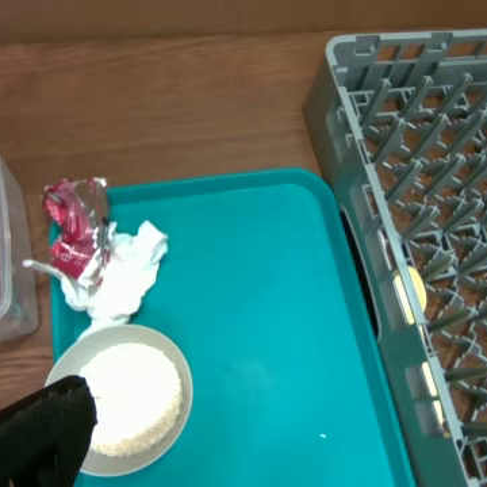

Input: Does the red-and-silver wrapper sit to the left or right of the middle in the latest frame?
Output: Left
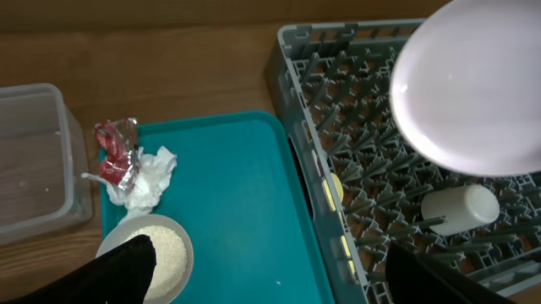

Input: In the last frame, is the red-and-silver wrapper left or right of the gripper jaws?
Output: Left
